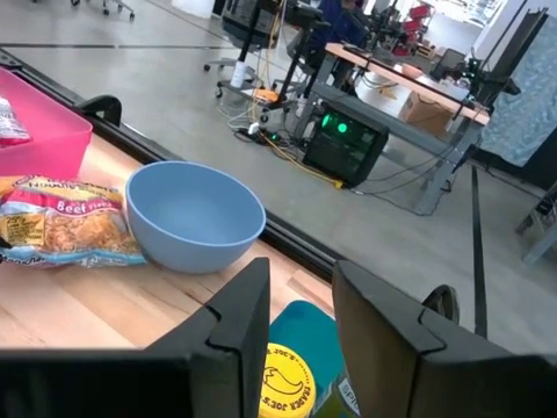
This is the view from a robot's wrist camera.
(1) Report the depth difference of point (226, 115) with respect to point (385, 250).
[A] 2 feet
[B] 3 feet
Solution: B
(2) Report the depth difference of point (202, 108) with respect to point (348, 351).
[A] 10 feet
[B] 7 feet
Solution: A
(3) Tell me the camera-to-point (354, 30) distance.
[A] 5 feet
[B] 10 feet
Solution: B
